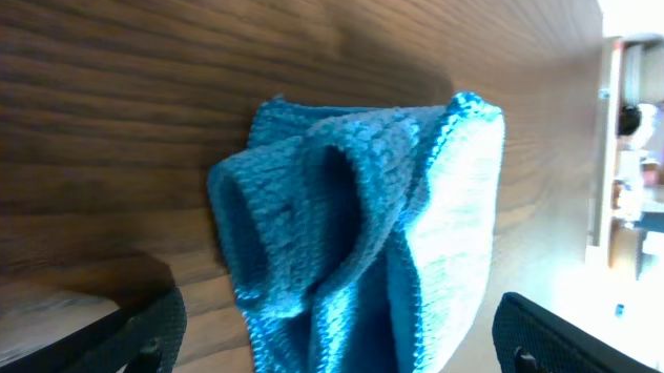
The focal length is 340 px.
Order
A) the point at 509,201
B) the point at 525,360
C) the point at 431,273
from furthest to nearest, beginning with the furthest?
1. the point at 509,201
2. the point at 431,273
3. the point at 525,360

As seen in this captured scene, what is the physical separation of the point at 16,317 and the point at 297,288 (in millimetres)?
62

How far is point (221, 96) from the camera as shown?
0.105m

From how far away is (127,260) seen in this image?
0.090 metres

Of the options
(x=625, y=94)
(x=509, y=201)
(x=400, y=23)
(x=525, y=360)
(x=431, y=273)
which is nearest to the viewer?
(x=525, y=360)

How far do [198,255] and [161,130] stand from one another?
38 mm

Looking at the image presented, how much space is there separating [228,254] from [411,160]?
6.0 cm

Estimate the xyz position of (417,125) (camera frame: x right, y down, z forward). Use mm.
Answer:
(24, -17, 96)

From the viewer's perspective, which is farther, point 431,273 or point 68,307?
point 431,273

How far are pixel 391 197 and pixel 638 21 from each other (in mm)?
1139

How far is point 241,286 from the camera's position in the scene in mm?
98

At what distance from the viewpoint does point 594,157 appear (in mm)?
763

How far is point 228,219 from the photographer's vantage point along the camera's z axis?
0.096 metres

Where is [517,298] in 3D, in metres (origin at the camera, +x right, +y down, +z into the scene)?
(0.047, 0.029, 0.086)

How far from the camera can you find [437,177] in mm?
103

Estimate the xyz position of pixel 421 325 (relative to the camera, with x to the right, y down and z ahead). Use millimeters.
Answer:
(27, 42, 102)

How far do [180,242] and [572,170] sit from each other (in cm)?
64.1

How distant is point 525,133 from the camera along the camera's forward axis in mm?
344

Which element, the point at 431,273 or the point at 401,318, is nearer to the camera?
the point at 401,318

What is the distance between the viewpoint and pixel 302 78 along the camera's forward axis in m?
0.128

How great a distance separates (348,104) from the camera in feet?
0.483

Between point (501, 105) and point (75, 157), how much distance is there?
0.297 m

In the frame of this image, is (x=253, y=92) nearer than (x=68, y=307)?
No
